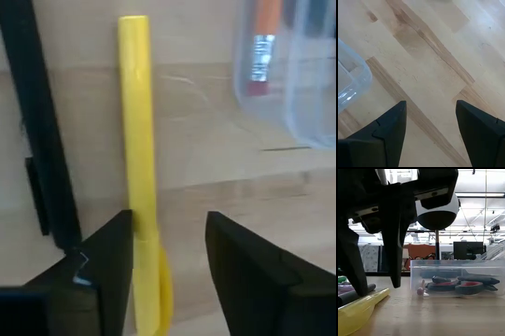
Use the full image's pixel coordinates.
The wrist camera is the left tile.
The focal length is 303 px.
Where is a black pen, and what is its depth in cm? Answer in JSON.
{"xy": [39, 131], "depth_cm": 9.7}
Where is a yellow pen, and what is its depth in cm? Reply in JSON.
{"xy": [138, 131], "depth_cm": 10.3}
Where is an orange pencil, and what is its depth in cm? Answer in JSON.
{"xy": [266, 33], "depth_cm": 10.8}
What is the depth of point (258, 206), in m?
0.144
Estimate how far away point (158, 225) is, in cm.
13.3
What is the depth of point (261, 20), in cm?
10.6
